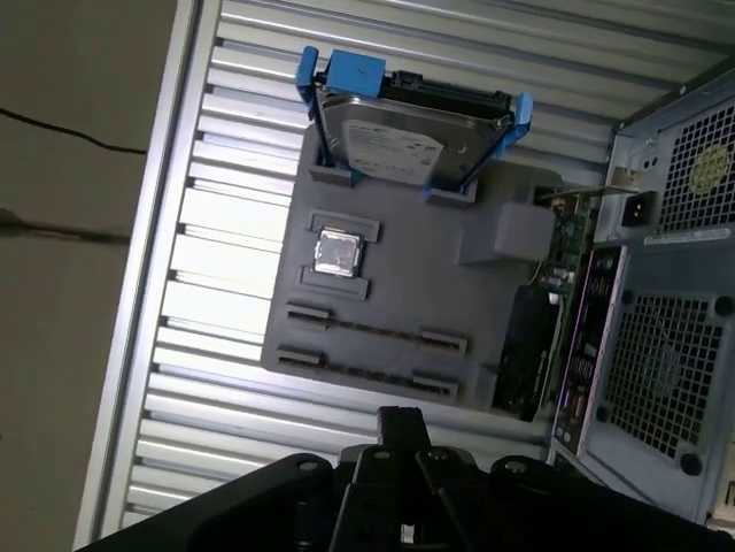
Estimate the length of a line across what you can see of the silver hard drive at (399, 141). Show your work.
True size ≈ 9.7 cm
Opposite edges: (325, 132), (484, 153)
Size in pixels = √((484 − 325)² + (153 − 132)²) = 160 px
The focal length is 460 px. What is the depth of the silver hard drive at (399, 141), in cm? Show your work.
Distance = focal length × true size ÷ size in pixels = 460 × 9.7 ÷ 160 = 27.9 cm
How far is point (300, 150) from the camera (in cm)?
37.5
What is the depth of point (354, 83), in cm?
21.7
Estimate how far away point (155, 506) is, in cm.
37.9
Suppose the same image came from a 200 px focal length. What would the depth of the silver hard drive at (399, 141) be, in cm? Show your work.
Distance = focal length × true size ÷ size in pixels = 200 × 9.7 ÷ 160 = 12.1 cm
